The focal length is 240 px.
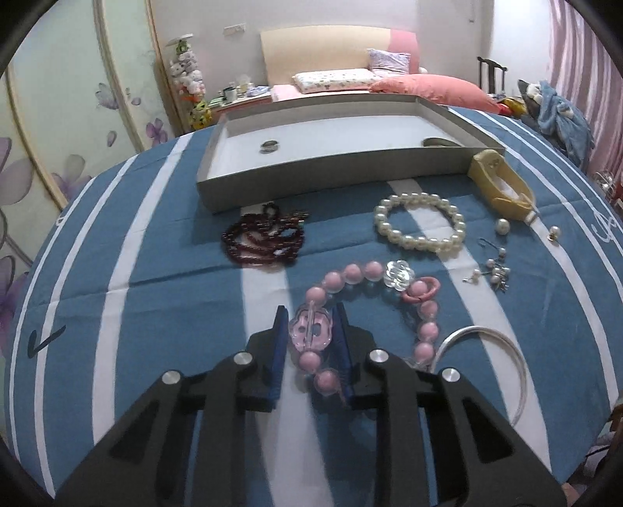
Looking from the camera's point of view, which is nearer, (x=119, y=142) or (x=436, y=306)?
(x=436, y=306)

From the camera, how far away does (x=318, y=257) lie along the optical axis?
0.509ft

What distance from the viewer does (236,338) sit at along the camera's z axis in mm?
124

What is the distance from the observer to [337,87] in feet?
4.739

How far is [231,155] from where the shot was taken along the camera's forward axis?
261 millimetres

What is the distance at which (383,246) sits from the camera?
0.515 ft

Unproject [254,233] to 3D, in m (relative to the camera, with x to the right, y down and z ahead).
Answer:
(-0.041, -0.015, 0.172)

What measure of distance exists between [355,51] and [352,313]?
2332 millimetres

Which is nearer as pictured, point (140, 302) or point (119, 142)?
point (140, 302)

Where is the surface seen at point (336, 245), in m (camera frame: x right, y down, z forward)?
(0.017, -0.006, 0.161)

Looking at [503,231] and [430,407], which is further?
[503,231]

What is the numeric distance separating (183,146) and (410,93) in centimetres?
109.3

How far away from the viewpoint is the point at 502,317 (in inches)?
4.42

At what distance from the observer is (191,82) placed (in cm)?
136.6

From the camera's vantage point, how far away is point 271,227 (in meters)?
0.172

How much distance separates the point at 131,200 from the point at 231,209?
6.80 inches

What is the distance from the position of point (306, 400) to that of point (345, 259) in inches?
3.48

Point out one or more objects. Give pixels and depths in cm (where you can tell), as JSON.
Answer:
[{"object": "grey tray", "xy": [312, 176], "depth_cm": 18.3}, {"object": "pearl bracelet", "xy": [421, 226]}, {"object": "dark red bead bracelet", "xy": [263, 240]}, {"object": "yellow watch", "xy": [502, 183], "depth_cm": 19.9}, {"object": "pink bead bracelet", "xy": [374, 289]}, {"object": "silver bangle", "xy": [506, 351]}]
